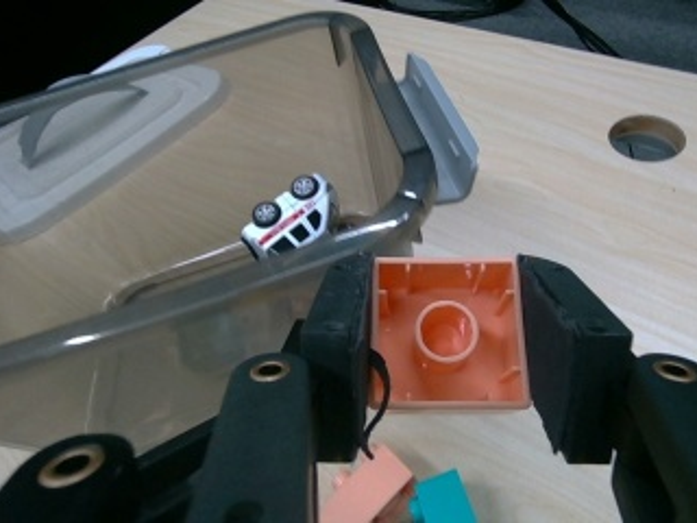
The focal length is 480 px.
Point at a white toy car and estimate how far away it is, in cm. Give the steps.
Pixel: (290, 221)
Edges: (249, 246), (334, 190)
Size in pixels = √((334 - 249)² + (246 - 190)²) = 102 px
Actual size ≈ 6.1 cm
Distance = focal length · actual size / size in pixels = 480 · 6.1 / 102 = 28.7 cm
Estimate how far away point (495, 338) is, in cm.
9.5
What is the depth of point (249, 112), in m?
0.270
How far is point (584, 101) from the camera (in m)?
0.363
